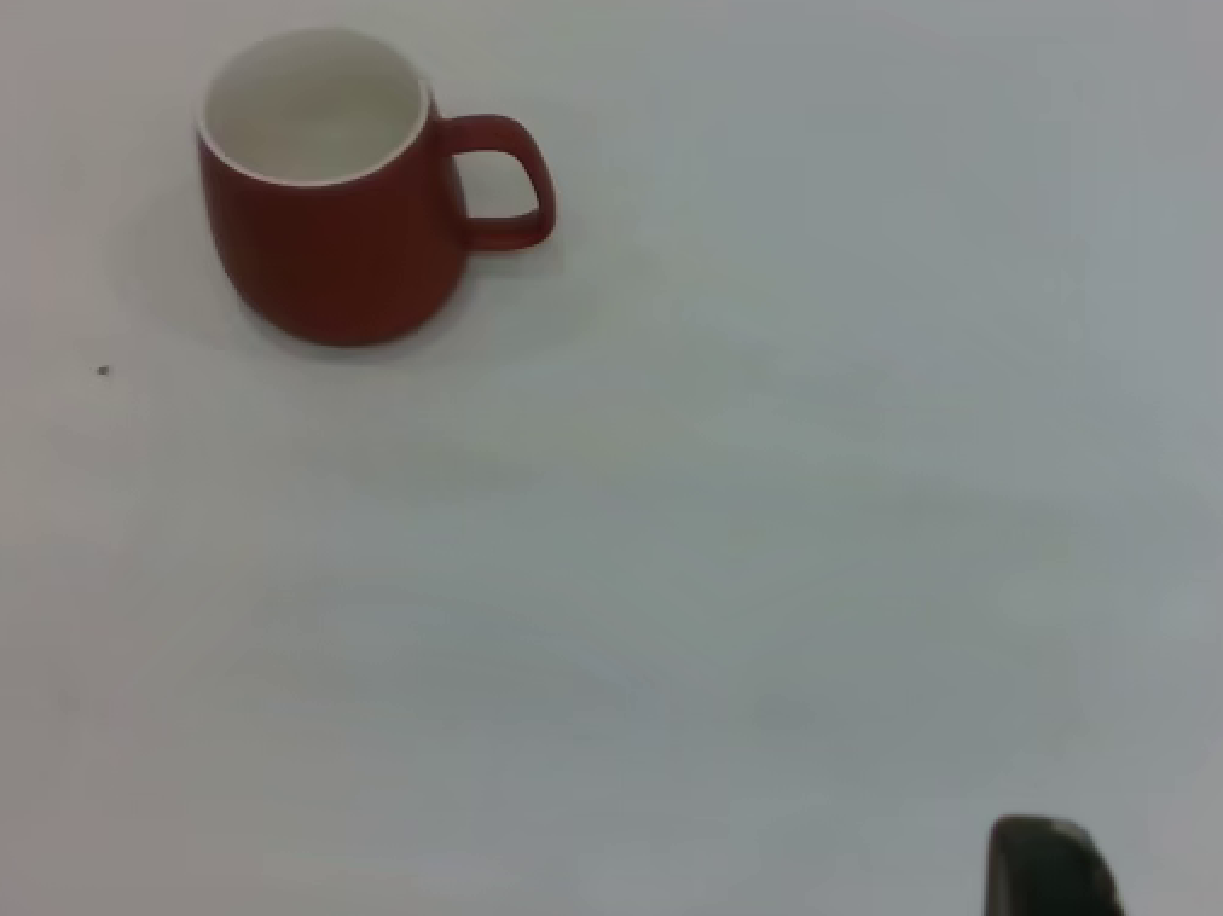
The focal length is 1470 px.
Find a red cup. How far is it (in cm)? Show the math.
Pixel: (344, 233)
Edge pixels: (222, 264), (439, 114)
Size in the image = sqrt((439 - 222)**2 + (264 - 114)**2) = 264 px
Real size ~ 9.5 cm
Distance from the camera = focal length * real size / size in the image = 1470 * 9.5 / 264 = 52.9 cm
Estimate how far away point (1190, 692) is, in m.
0.499
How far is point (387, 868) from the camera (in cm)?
45.6
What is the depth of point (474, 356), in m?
0.555
